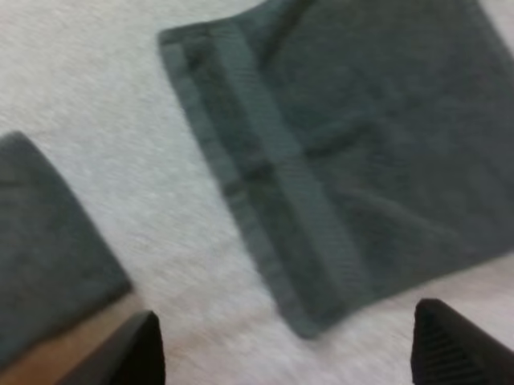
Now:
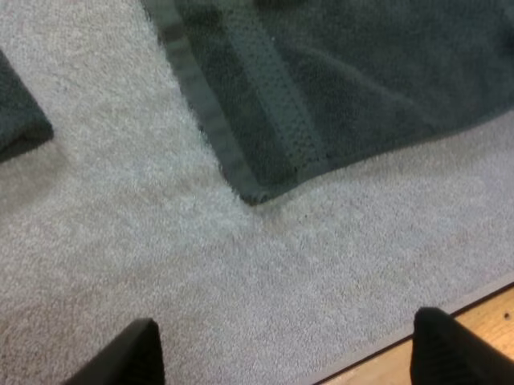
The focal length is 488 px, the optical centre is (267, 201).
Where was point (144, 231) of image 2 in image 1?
[212, 370]
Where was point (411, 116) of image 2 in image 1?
[454, 245]
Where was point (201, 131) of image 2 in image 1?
[258, 273]
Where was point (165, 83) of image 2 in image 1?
[227, 232]
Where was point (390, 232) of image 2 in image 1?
hidden
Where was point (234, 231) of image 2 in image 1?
[290, 366]
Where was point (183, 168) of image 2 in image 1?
[243, 309]
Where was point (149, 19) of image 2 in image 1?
[212, 177]
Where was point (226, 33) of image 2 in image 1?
[278, 182]
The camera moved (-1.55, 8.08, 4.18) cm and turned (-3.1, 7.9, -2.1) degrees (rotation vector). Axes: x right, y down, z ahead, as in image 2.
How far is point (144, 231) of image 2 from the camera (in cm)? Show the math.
In image 1: (212, 370)
Lens distortion: small
With the camera's turn undone = (212, 370) rotated by (3.1, -7.9, 2.1) degrees = (138, 342)
Parallax in y = 342 - 231 = 111 px
Pixels from centre = 342 - 201 = 141 px
Depth = (focal length · move down - pixels from centre · move ahead) / parallax = (488 · 8.08 - 141 · 4.18) / 111 = (3943.04 - 589.38) / 111 = 3353.66 / 111 = 30.2 cm
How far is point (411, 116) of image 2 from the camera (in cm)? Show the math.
In image 1: (454, 245)
Lens distortion: small
With the camera's turn undone = (454, 245) rotated by (3.1, -7.9, 2.1) degrees = (379, 223)
Parallax in y = 223 - 116 = 107 px
Pixels from centre = 223 - 201 = 22 px
Depth = (focal length · move down - pixels from centre · move ahead) / parallax = (488 · 8.08 - 22 · 4.18) / 107 = (3943.04 - 91.96) / 107 = 3851.08 / 107 = 36.0 cm
